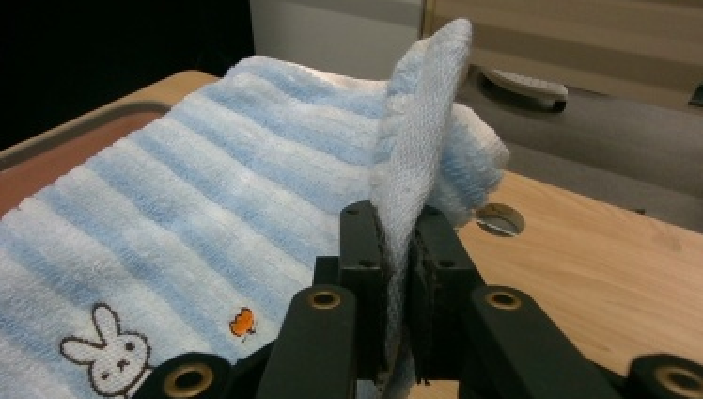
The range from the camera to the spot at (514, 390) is 5.2 cm.
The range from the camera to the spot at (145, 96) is 59.9 cm.
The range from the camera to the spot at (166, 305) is 12.3 cm.
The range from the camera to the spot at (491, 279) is 34.8 cm.
